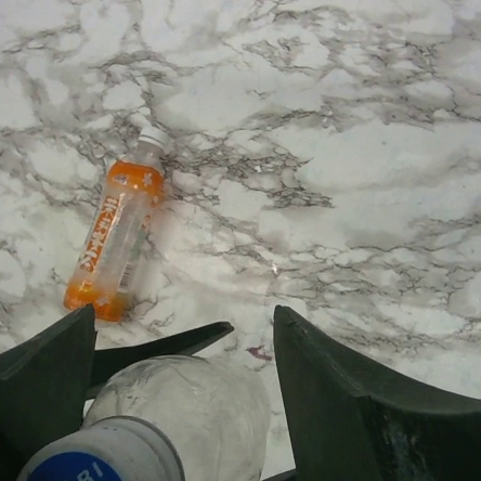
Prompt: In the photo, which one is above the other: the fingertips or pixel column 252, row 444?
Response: the fingertips

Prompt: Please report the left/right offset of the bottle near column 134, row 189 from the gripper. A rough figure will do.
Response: 6 centimetres left

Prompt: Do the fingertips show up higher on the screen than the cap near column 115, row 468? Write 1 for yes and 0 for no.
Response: 1

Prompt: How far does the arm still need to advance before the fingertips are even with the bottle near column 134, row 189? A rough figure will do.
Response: 26 centimetres

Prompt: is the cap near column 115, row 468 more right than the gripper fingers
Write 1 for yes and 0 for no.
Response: 0

